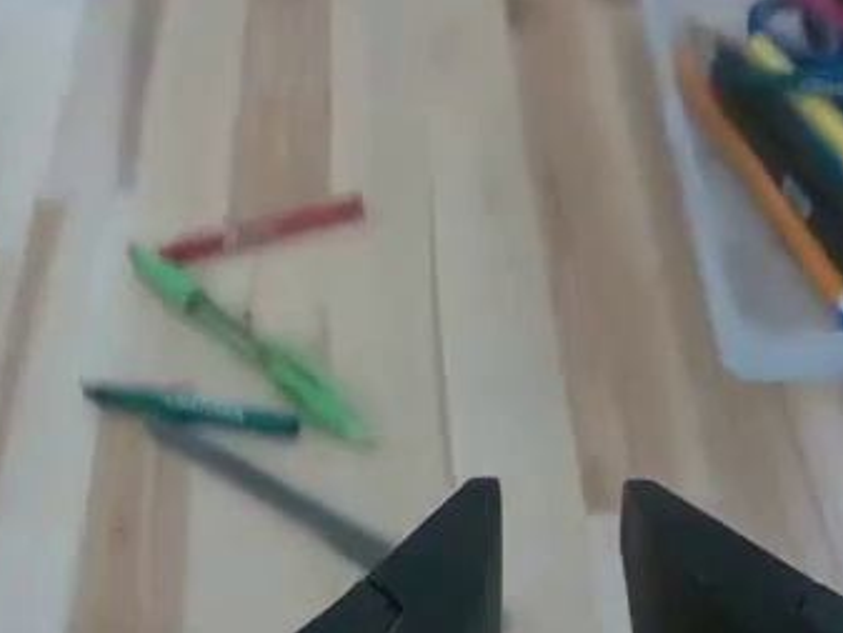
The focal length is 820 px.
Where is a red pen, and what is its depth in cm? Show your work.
Position in the image: (278, 226)
Edge pixels: (161, 255), (363, 205)
Size in the image = sqrt((363 - 161)^2 + (255 - 205)^2) = 208 px
True size ≈ 8.7 cm
Depth = focal length * true size / size in the image = 820 * 8.7 / 208 = 34.3 cm
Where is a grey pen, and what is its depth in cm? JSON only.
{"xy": [346, 536], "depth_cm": 27.9}
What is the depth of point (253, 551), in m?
0.279
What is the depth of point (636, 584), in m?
0.096
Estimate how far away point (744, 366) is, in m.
0.288
